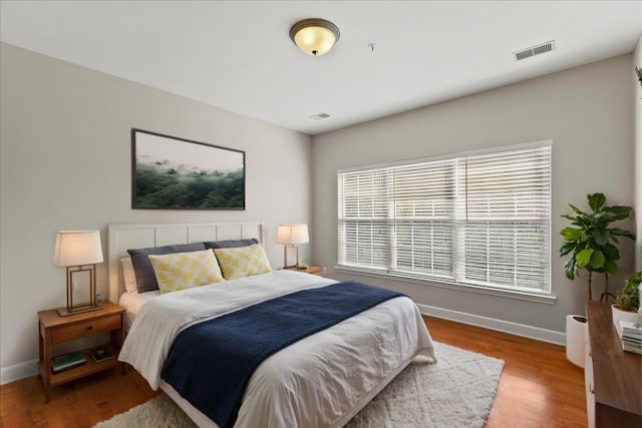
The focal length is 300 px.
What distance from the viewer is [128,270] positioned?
9.31 ft

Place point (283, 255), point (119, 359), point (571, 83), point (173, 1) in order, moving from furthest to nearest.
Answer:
point (283, 255)
point (571, 83)
point (119, 359)
point (173, 1)

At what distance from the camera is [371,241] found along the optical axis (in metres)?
4.42

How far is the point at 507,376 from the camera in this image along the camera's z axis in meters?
2.43

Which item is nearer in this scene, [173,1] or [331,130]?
[173,1]

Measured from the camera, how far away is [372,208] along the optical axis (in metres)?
4.40

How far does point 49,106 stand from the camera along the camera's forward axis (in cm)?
256

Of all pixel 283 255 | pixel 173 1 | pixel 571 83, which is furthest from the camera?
pixel 283 255

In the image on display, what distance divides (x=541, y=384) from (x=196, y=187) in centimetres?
378

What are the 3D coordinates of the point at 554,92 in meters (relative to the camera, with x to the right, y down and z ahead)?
(2.30, -1.20, 2.94)

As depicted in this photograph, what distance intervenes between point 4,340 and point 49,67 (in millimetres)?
2266

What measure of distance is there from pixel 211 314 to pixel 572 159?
3.49 m

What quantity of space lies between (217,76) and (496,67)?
267 cm

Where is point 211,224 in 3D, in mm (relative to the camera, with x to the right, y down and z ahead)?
(-1337, 122, 3639)

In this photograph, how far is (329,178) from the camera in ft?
16.0

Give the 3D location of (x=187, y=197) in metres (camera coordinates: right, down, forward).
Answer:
(-1.54, -0.18, 3.44)

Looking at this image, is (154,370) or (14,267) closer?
(154,370)

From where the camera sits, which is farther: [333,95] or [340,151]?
[340,151]

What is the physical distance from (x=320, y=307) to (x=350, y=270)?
7.86 feet

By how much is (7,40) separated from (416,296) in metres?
4.73

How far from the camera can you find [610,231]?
246 cm

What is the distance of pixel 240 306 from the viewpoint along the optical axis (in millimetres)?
2256

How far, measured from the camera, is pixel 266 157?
171 inches
